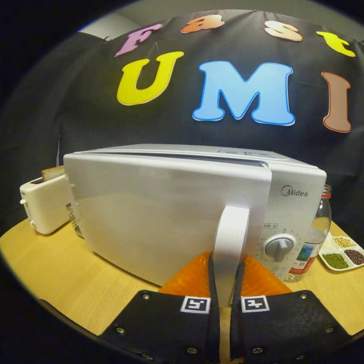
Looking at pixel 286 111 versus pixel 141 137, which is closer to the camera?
pixel 286 111

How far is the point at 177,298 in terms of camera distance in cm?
7.0

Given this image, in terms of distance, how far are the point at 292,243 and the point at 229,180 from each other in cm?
13.1

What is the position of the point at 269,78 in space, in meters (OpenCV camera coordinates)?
(0.267, -0.430, 0.411)

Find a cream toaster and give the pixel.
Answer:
(44, 202)

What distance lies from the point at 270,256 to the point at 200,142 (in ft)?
1.56

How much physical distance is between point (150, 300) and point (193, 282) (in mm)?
33

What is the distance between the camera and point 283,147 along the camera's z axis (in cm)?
46.0

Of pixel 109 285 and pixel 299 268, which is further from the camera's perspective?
pixel 109 285

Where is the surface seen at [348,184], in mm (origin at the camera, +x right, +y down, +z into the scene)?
(591, 1, 375)

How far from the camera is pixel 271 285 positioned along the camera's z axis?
0.07m

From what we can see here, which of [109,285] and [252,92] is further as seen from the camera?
[252,92]

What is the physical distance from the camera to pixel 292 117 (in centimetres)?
42.0

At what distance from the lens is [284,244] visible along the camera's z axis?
0.15 meters

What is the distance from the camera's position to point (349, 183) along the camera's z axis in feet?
1.22

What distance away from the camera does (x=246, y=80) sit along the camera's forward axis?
1.458 ft

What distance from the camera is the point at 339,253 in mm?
216

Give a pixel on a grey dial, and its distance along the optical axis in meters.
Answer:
(279, 247), 0.152 meters

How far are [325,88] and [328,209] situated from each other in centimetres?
56.9
